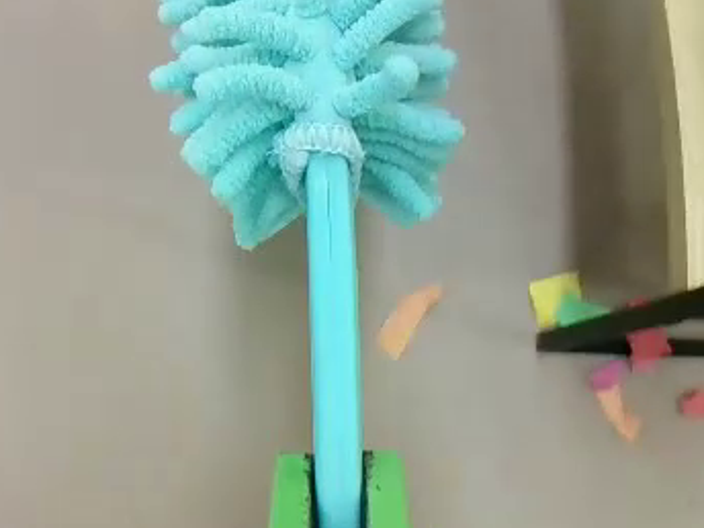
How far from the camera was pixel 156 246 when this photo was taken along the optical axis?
408 millimetres

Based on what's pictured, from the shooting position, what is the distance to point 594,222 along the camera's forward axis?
1.313ft

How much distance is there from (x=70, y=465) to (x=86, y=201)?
0.15 meters

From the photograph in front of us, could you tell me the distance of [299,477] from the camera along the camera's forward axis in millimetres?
139

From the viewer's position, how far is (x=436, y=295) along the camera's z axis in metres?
0.40

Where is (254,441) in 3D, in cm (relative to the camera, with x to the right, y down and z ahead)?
(-5.1, 9.4, 38.9)

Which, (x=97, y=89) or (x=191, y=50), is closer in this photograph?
(x=191, y=50)

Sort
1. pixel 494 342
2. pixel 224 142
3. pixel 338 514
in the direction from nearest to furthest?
1. pixel 338 514
2. pixel 224 142
3. pixel 494 342

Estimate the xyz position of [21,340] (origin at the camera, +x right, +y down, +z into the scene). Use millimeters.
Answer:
(-191, 44, 402)

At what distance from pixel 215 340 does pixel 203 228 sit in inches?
2.48

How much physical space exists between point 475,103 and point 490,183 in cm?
4.7

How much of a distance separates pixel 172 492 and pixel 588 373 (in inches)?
9.21

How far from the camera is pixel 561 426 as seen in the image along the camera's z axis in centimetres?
38.3

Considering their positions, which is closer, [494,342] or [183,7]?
[183,7]

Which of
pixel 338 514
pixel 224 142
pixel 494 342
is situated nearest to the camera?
pixel 338 514

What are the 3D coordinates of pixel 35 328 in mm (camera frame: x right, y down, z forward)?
(-182, 37, 403)

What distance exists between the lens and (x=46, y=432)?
1.289 ft

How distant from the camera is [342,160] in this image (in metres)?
0.15

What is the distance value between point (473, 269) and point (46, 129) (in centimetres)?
26.5

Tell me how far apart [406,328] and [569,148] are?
137mm

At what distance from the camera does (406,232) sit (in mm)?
403

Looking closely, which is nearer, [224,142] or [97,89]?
[224,142]

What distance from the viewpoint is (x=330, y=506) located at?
13.5cm
